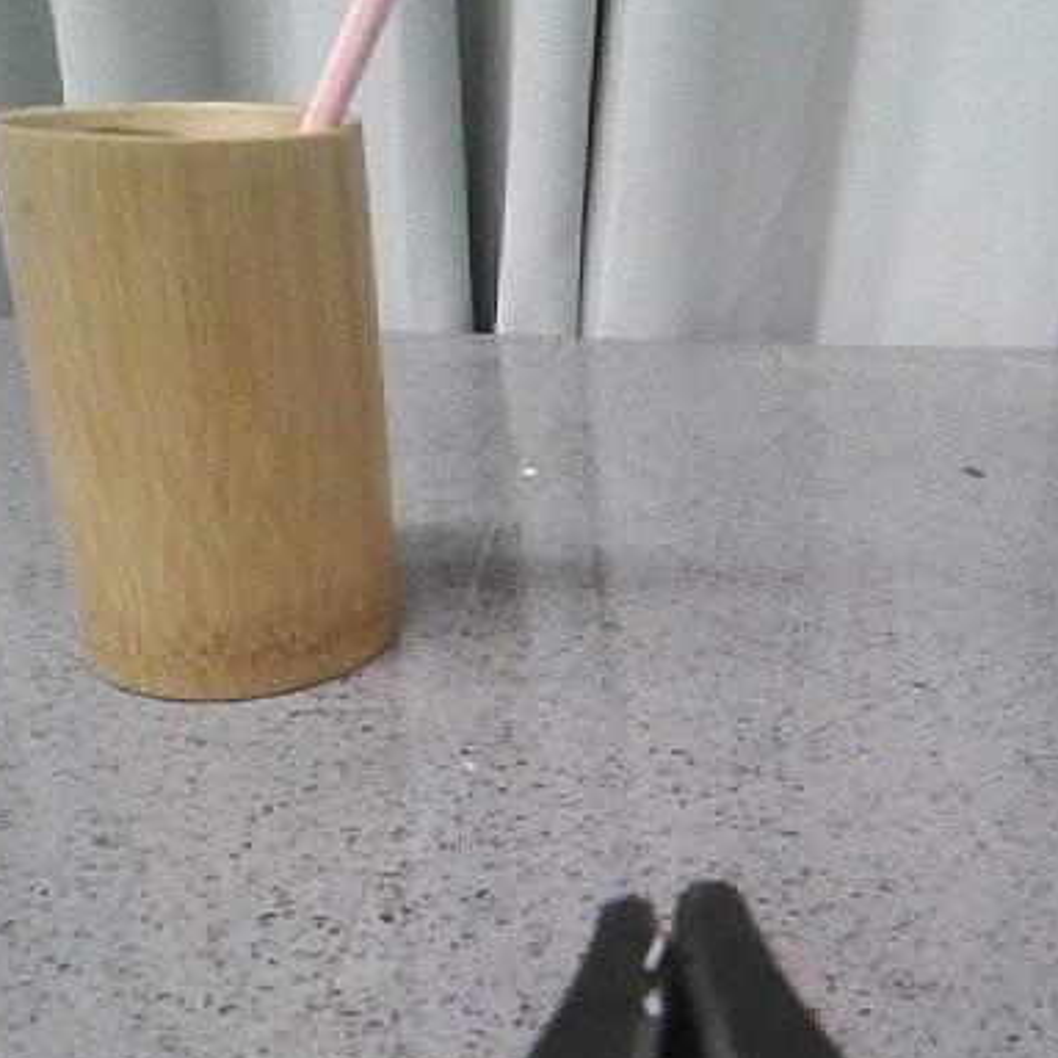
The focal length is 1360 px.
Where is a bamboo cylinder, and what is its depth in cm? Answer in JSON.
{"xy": [183, 238], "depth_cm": 28.0}
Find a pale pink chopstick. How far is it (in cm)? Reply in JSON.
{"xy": [335, 89], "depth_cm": 29.5}
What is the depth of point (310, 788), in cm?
29.3
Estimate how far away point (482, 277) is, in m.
0.675
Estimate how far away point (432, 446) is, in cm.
51.0
